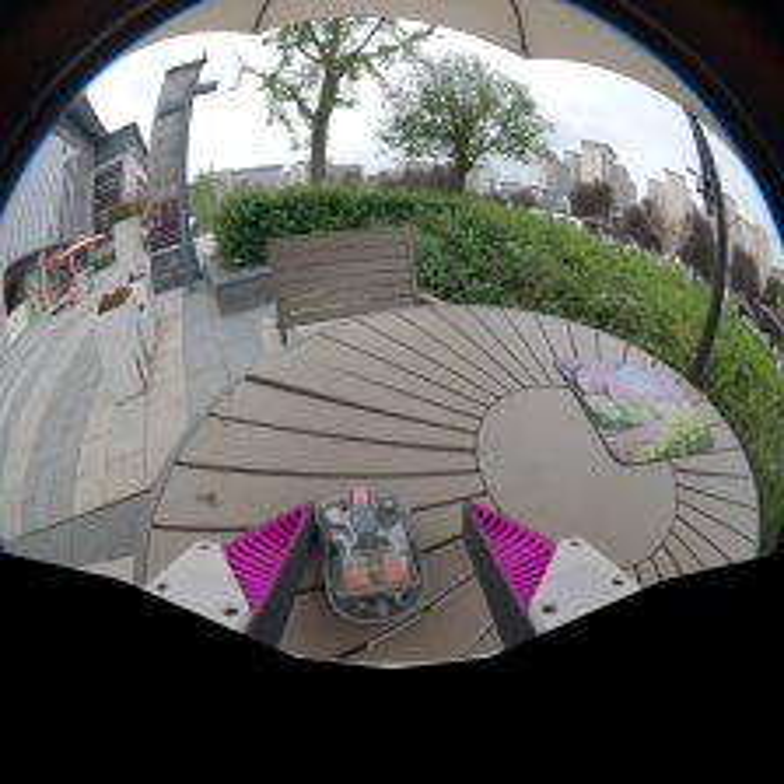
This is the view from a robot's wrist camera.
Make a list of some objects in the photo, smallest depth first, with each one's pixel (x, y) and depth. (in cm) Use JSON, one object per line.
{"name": "brown wooden chair", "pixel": [337, 274], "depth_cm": 93.7}
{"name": "white planter", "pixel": [141, 288], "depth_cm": 201.2}
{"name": "green tree", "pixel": [204, 190], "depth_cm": 344.3}

